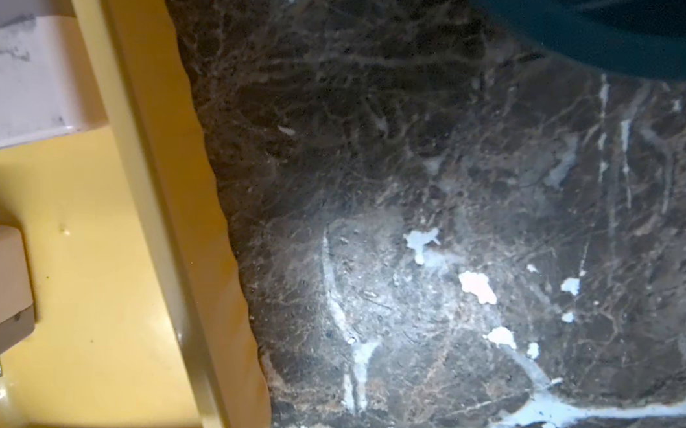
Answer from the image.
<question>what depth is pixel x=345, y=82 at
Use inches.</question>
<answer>About 5.7 inches</answer>
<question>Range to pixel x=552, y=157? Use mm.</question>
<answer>About 147 millimeters</answer>
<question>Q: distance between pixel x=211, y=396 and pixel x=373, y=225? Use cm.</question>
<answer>About 8.0 centimeters</answer>
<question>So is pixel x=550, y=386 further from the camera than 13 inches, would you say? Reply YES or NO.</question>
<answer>NO</answer>
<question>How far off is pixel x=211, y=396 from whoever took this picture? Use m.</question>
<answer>About 0.098 meters</answer>
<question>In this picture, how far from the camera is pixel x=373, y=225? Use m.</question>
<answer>About 0.157 meters</answer>
